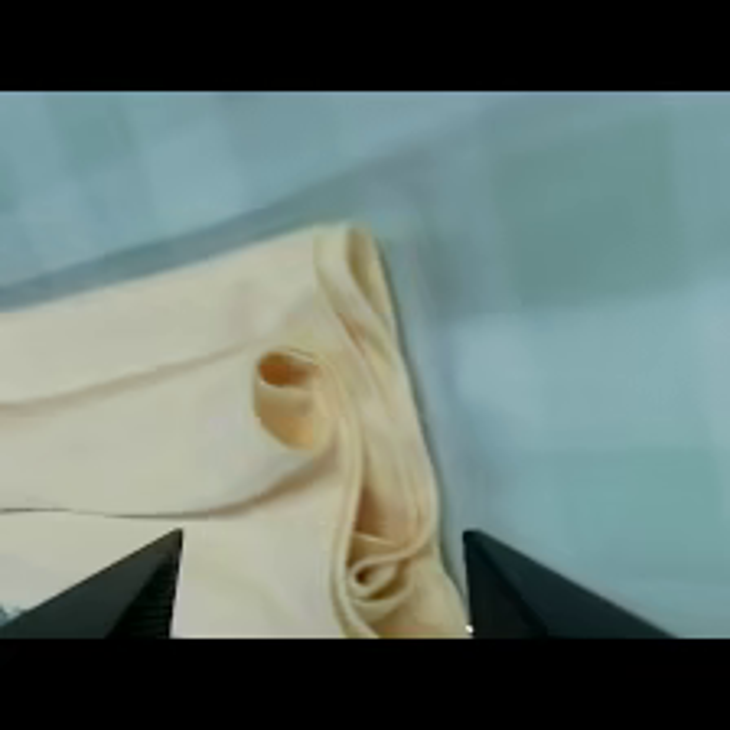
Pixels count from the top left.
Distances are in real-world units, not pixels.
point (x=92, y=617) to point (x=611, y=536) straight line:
15.3 cm
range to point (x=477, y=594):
18.4 cm
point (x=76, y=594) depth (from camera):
15.0 cm
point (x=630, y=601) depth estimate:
22.6 cm
